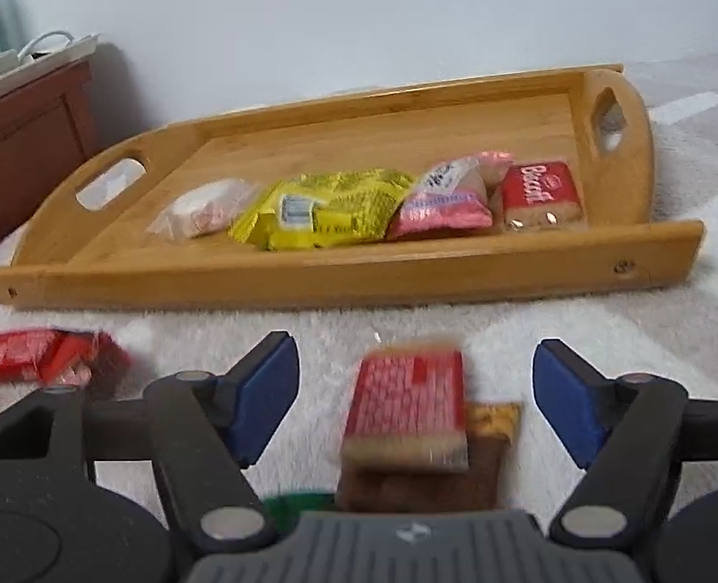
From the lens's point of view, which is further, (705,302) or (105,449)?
(705,302)

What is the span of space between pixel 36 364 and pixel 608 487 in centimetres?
27.0

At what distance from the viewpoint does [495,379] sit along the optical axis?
212 millimetres

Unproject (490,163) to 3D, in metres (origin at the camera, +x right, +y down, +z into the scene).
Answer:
(0.063, -0.061, 0.290)

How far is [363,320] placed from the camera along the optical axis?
25.8 cm

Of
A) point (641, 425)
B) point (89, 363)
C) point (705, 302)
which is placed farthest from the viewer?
point (89, 363)

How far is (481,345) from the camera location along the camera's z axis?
9.03 inches

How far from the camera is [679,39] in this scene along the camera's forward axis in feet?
1.89

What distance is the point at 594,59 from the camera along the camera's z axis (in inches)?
24.17

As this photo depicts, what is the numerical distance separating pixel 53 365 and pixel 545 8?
0.58 m

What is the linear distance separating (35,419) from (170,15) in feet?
2.40

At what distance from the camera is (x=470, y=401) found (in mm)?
201

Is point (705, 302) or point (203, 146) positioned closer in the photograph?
point (705, 302)

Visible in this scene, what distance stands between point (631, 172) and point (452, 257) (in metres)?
0.09

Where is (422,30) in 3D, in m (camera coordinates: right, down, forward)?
(0.068, -0.288, 0.640)

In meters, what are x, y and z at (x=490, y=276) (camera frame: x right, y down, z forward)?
(0.051, -0.006, 0.236)

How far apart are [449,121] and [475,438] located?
0.954 ft

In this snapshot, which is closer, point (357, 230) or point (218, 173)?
point (357, 230)

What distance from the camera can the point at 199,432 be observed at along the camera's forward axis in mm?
83

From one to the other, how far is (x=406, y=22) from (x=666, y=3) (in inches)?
11.55

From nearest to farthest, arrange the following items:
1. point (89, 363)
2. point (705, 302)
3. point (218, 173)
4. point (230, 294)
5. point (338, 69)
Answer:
point (705, 302) → point (89, 363) → point (230, 294) → point (218, 173) → point (338, 69)

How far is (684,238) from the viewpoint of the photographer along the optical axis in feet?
0.67

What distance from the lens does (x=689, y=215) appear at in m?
0.26
